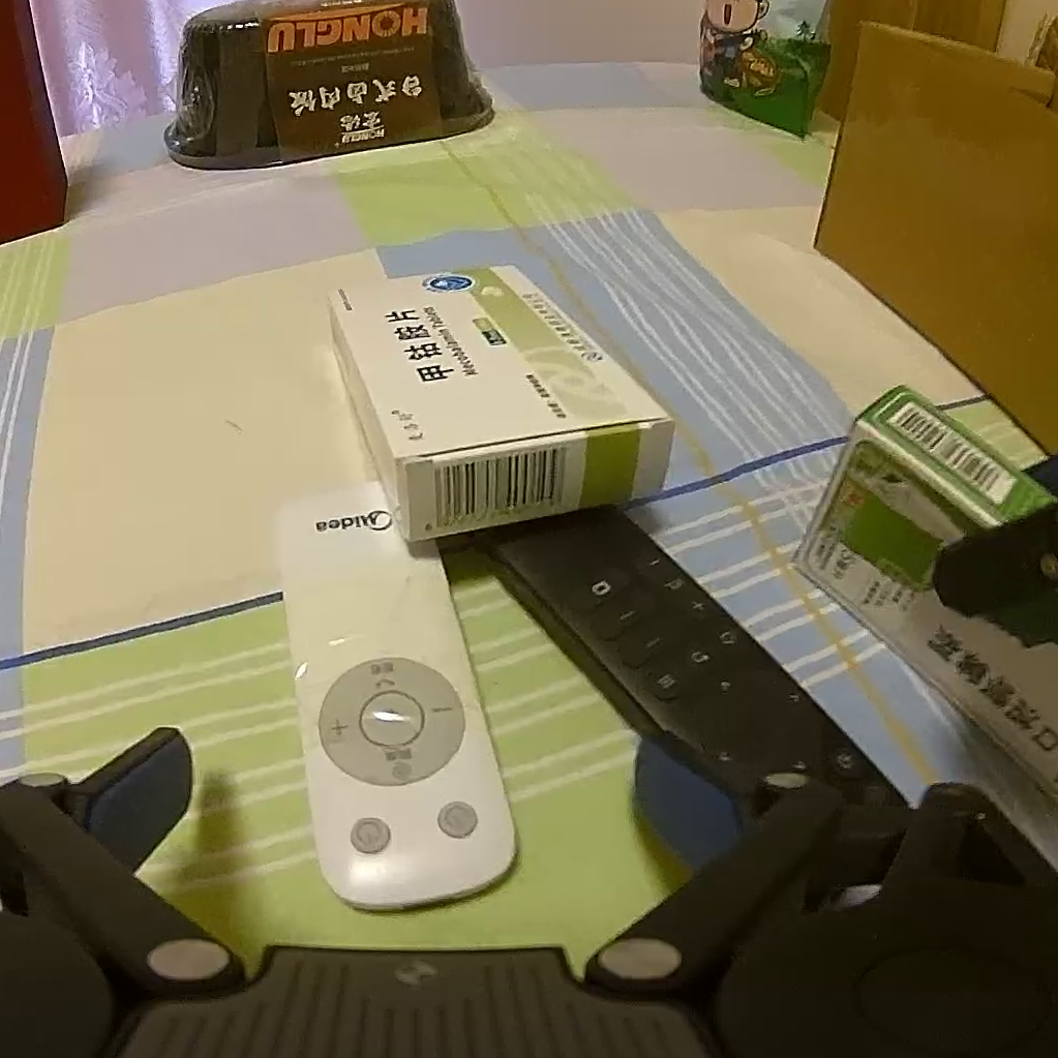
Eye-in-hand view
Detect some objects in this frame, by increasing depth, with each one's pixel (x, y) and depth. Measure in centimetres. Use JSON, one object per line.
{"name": "white remote control", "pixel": [409, 802], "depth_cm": 15.3}
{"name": "black remote control", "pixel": [677, 666], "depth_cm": 17.2}

